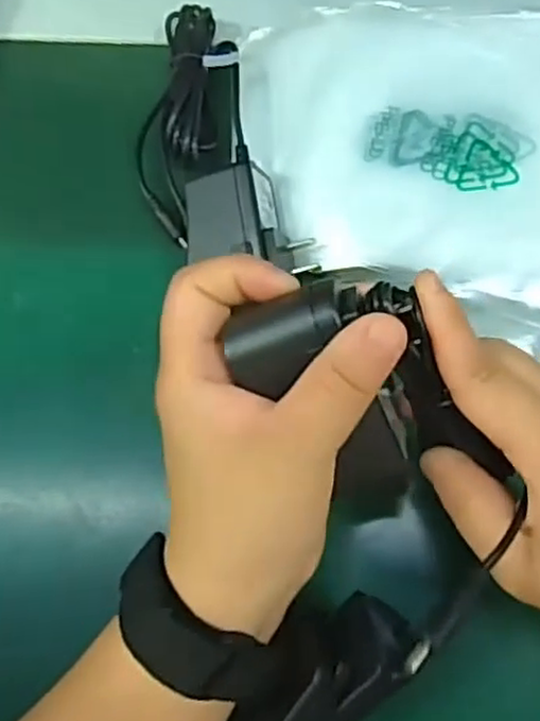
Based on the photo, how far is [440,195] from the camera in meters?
0.35

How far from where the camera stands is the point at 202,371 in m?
0.25

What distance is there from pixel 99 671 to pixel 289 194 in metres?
0.22

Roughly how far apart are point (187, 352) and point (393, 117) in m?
0.18

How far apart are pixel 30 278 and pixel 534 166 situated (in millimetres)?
339

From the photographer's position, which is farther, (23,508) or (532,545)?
(23,508)

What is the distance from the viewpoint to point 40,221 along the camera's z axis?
526mm

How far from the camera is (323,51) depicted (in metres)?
0.38

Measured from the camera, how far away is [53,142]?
1.728 feet

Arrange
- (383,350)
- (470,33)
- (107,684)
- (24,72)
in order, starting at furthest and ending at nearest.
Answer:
(24,72) > (470,33) > (107,684) > (383,350)

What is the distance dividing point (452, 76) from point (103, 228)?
291 mm

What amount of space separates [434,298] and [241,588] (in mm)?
109

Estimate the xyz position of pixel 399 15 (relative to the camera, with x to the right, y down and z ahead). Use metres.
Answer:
(0.068, -0.180, 0.373)

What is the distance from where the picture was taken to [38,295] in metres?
0.53

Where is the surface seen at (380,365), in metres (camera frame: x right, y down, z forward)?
(0.035, 0.001, 0.226)

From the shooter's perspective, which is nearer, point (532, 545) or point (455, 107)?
point (532, 545)

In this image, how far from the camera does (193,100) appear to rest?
1.281ft

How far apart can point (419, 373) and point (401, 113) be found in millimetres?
171

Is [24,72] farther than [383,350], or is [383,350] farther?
[24,72]

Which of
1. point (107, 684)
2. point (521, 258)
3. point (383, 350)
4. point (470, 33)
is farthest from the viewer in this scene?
point (470, 33)

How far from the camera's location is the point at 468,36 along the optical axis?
1.191 feet

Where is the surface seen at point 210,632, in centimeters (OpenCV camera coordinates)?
(-1.6, 8.3, 24.2)

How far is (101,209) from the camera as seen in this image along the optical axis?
1.819 ft
